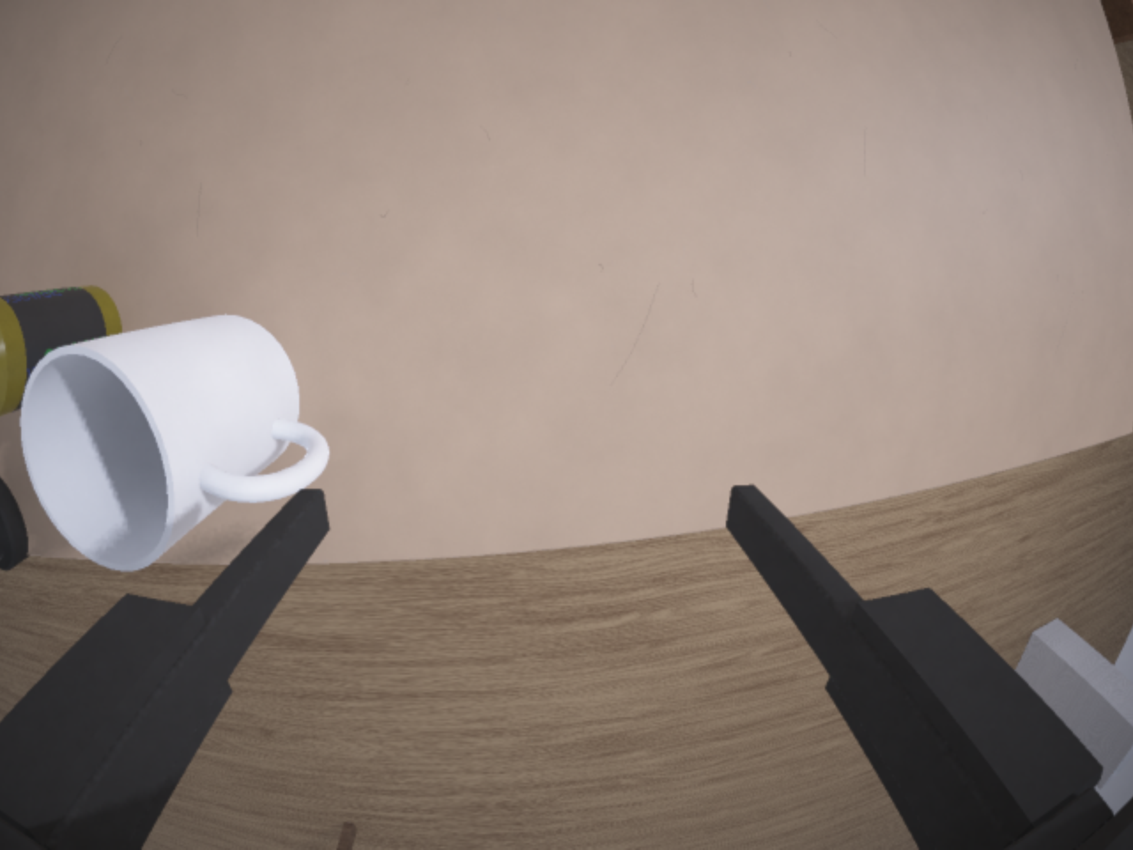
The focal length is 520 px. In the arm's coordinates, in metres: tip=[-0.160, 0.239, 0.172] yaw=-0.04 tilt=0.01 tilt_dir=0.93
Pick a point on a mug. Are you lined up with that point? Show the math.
Mug: at (195, 420)
Going straight down, the gripper lands at: (524, 395)
Offset right in the picture ≈ -0.121 m
Offset up in the picture ≈ 0.014 m (as if seen from straight overhead; perspective puts the point's pixel below the landing spot)
Picture right, in the arm's axes = (cos(yaw), sin(yaw)) = (cos(-0.04), sin(-0.04)) = (0.999, -0.040)
Picture up, in the arm's axes = (-sin(yaw), cos(yaw)) = (0.040, 0.999)
Move = offset right · picture right + offset up · picture up = -0.121 · (0.999, -0.040) + 0.014 · (0.040, 0.999) = (-0.120, 0.019) m
Target = tip + move = (-0.160, 0.239) + (-0.120, 0.019) = (-0.280, 0.258) m
Length of the move = √((-0.120)² + 0.019²) = 0.121 m
Lined up (within 0.02 m)? 0.121 ≥ 0.02, so no
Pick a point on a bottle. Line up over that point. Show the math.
Bottle: at (4, 346)
Going straight down, the gripper lands at: (524, 395)
Offset right in the picture ≈ -0.242 m
Offset up in the picture ≈ 0.051 m
Picture right, in the arm's axes = (cos(yaw), sin(yaw)) = (cos(-0.04), sin(-0.04)) = (0.999, -0.040)
Picture up, in the arm's axes = (-sin(yaw), cos(yaw)) = (0.040, 0.999)
Move = offset right · picture right + offset up · picture up = -0.242 · (0.999, -0.040) + 0.051 · (0.040, 0.999) = (-0.240, 0.061) m
Target = tip + move = (-0.160, 0.239) + (-0.240, 0.061) = (-0.400, 0.300) m
Length of the move = √((-0.240)² + 0.061²) = 0.248 m
Lined up to begin with (within 0.02 m)? 0.248 ≥ 0.02, so no
